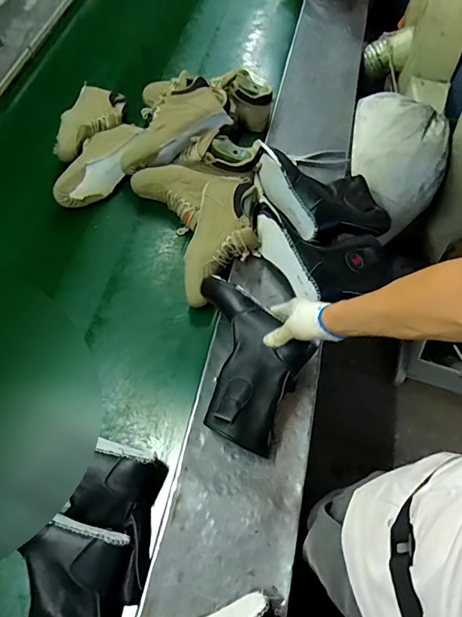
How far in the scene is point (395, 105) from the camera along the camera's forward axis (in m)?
1.140

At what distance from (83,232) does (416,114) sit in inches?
36.79

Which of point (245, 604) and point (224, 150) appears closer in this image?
point (245, 604)

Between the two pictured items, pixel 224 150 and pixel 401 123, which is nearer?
pixel 224 150

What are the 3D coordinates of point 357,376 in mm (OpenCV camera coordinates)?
(467, 250, 1516)

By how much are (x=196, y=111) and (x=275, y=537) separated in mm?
908

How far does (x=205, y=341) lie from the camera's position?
3.022 ft

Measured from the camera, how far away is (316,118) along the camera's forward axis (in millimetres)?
1162

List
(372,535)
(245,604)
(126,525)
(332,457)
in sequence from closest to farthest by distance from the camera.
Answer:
(372,535) → (245,604) → (126,525) → (332,457)

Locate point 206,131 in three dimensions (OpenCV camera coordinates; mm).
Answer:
(-60, -429, 1003)

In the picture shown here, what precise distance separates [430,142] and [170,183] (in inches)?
28.38

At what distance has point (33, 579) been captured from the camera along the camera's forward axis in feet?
2.070

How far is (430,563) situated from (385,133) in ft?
3.557

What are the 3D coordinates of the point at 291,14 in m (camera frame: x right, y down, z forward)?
(0.219, -1.065, 1.496)

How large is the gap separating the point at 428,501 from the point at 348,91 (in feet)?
4.170

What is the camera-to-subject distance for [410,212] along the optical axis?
3.836 feet

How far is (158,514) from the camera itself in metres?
0.754

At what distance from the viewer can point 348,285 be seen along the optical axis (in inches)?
34.34

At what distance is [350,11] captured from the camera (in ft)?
4.964

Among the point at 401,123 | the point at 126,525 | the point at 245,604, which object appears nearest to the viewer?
the point at 245,604

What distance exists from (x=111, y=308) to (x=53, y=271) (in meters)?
0.153

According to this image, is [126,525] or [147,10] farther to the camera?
[147,10]

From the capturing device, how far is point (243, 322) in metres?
0.773
